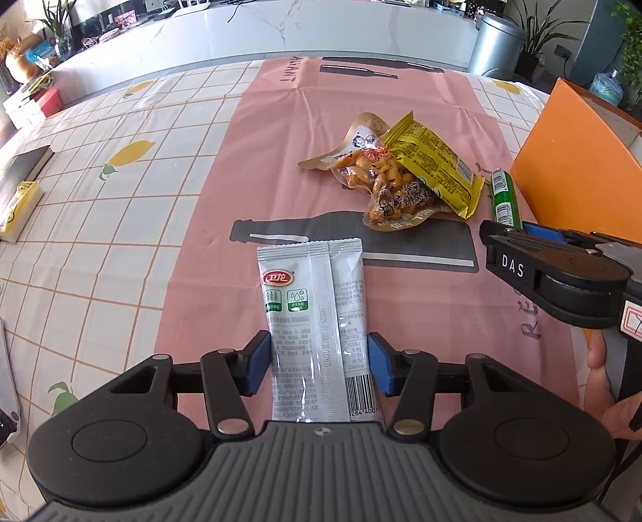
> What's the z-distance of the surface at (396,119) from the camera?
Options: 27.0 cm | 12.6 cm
27.0 cm
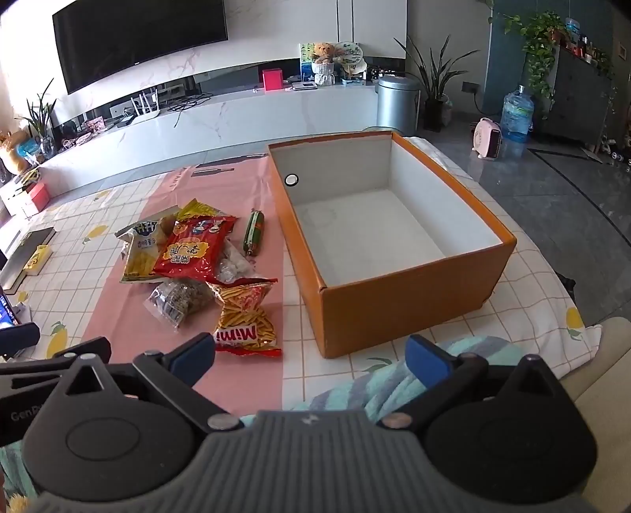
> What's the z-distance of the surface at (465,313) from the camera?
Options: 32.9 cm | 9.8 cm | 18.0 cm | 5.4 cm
32.9 cm
